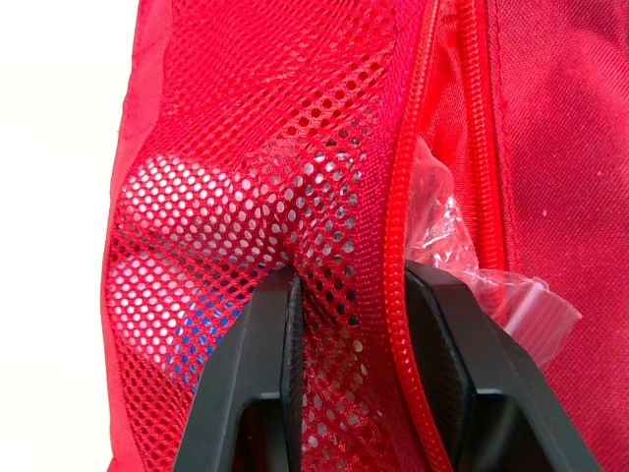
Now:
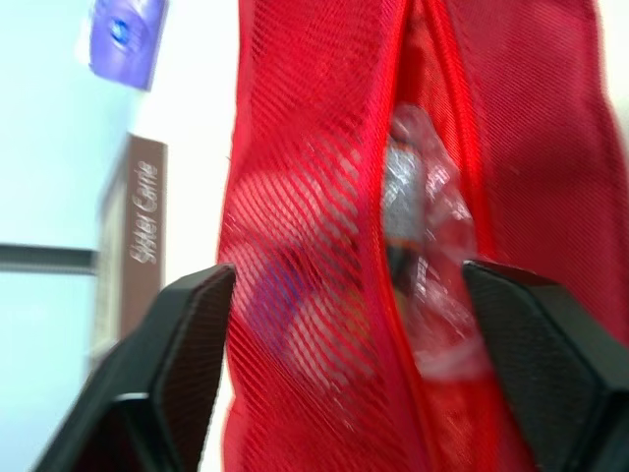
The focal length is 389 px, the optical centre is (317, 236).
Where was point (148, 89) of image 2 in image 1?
out of view
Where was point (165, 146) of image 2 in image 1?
out of view
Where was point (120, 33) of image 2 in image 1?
out of view
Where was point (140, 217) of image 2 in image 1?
out of view
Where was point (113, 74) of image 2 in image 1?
out of view
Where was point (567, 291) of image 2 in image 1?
on the gripper
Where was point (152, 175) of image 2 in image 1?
out of view
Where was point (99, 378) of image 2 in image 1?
on the gripper
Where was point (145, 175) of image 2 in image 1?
out of view
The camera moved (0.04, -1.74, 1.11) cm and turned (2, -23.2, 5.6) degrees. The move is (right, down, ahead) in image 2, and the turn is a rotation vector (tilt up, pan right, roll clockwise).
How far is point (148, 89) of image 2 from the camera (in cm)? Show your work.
In image 1: out of view, so can't triangulate
Estimated depth ≈ 50.4 cm
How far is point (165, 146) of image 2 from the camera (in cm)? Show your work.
In image 1: out of view, so can't triangulate
Estimated depth ≈ 38.2 cm
